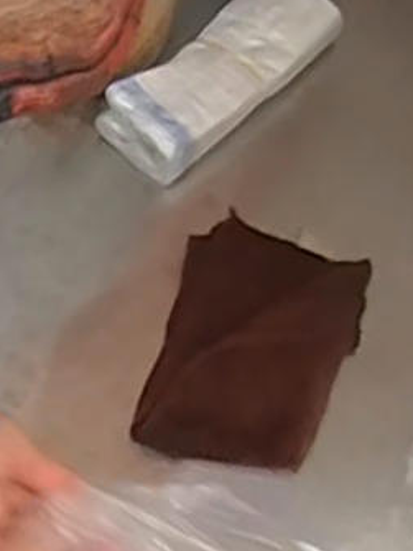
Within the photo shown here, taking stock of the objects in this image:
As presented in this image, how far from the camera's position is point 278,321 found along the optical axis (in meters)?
0.686

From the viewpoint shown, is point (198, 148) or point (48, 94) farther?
point (198, 148)

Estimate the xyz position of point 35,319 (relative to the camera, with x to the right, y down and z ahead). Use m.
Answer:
(-0.120, 0.031, 0.699)

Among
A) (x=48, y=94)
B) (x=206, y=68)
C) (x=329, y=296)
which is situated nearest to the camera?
(x=48, y=94)

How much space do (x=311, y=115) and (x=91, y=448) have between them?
1.128 feet

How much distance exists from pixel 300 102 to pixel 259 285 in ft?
0.695

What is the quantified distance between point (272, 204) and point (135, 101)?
0.130 meters

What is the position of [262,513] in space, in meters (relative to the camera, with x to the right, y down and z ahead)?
(0.024, 0.101, 0.423)

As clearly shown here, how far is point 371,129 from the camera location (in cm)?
83.5

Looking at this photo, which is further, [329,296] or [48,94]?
[329,296]

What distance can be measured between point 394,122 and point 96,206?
258 millimetres

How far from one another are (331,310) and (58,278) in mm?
195

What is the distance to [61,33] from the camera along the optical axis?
0.573m

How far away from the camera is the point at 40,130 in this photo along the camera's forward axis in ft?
2.588

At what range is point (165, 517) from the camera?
0.412 metres

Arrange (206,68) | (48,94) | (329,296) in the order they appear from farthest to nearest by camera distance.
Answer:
(206,68) > (329,296) > (48,94)

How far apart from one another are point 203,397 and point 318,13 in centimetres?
35.0

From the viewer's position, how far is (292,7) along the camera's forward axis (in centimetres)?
83.1

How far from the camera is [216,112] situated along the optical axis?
76.9cm

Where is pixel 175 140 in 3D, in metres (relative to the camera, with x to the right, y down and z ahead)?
(-0.024, -0.100, 0.753)

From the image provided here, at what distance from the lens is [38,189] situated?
759 mm

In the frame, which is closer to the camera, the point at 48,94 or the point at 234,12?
the point at 48,94

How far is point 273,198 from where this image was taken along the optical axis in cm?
78.5
